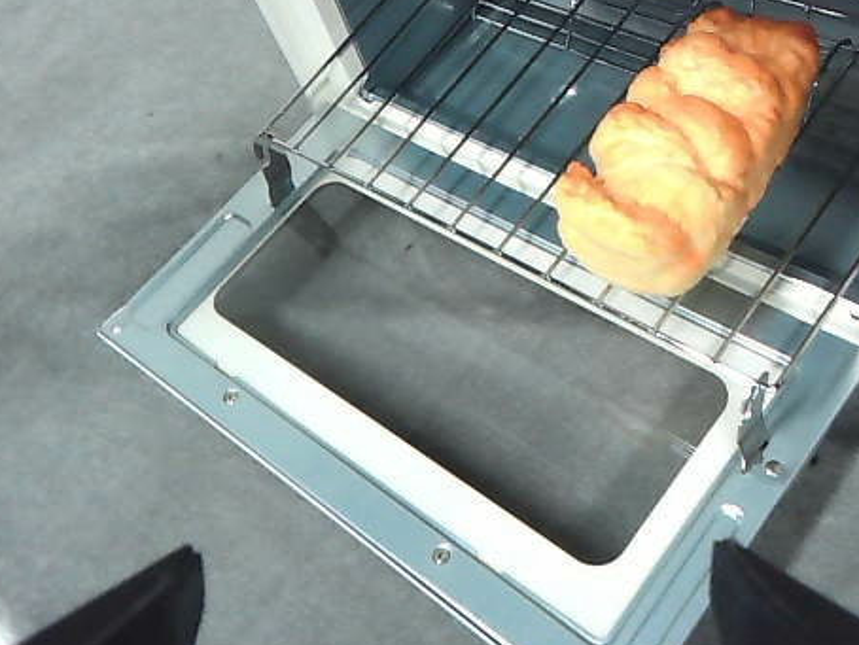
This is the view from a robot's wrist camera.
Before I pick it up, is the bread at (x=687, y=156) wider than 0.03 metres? Yes
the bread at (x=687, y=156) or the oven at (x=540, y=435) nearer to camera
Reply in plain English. From the camera's viewpoint, the closer of the bread at (x=687, y=156) and the oven at (x=540, y=435) is the bread.
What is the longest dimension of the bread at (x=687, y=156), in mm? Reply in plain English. Along its longest axis, the bread at (x=687, y=156) measures 105 millimetres.
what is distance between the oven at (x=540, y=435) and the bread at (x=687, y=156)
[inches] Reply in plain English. The oven at (x=540, y=435) and the bread at (x=687, y=156) are 5.8 inches apart.
